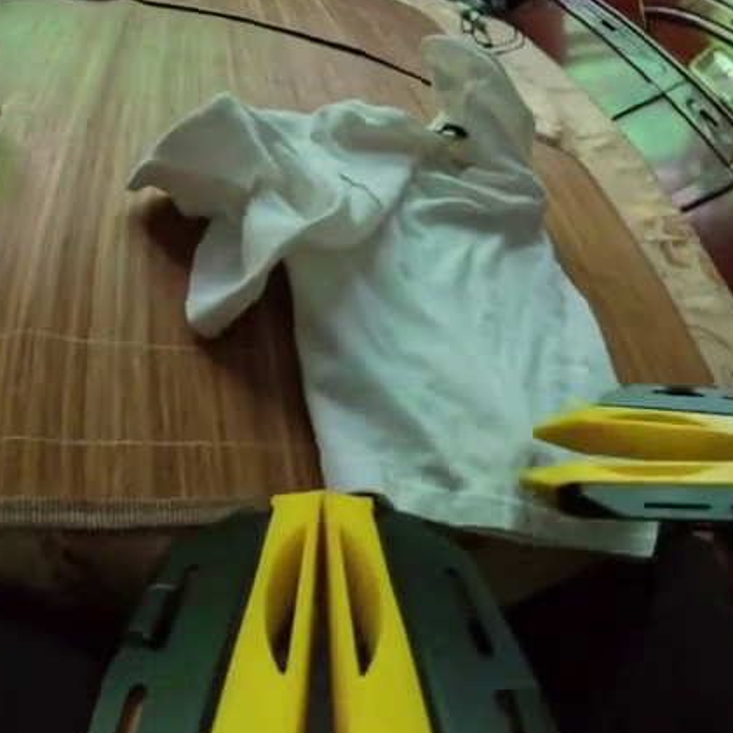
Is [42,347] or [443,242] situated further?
[443,242]

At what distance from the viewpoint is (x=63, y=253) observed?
0.372 m

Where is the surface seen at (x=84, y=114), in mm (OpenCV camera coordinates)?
(-314, -321, 500)

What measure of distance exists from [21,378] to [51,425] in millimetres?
44

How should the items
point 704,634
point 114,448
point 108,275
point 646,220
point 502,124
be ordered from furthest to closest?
point 646,220 → point 502,124 → point 704,634 → point 108,275 → point 114,448

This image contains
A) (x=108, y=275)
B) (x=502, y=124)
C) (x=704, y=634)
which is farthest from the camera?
(x=502, y=124)

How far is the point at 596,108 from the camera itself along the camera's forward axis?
1.498m

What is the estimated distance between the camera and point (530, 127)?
30.63 inches

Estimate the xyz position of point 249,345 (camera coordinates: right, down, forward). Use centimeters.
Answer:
(-9.6, -2.0, 40.7)

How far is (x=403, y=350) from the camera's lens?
0.481 m

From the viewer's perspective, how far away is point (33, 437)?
27.2 centimetres

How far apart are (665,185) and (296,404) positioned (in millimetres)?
1493

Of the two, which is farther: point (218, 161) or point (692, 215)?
point (692, 215)

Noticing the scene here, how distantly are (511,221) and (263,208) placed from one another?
17.36 inches

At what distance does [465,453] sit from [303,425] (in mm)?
154

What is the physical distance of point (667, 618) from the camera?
1.651 feet

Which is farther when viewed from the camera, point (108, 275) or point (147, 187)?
point (147, 187)

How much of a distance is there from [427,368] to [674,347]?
0.731 m

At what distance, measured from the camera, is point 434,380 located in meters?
0.477

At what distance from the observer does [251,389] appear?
0.383 metres

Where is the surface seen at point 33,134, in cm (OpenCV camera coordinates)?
(-34.6, -28.1, 44.9)

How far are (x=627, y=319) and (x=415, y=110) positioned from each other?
0.550 metres

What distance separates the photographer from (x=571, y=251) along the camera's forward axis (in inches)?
35.59
